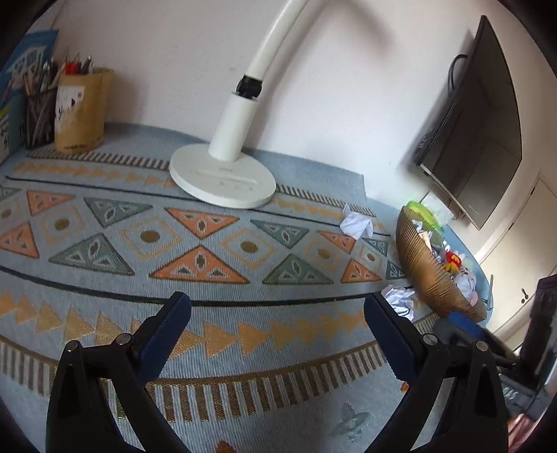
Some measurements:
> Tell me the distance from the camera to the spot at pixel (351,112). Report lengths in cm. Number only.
36.4
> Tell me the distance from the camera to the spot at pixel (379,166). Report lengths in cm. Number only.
48.0
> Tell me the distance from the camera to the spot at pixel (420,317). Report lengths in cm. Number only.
24.9
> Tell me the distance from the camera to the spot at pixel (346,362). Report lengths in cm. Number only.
15.9
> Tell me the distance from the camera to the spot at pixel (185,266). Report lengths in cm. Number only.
16.8
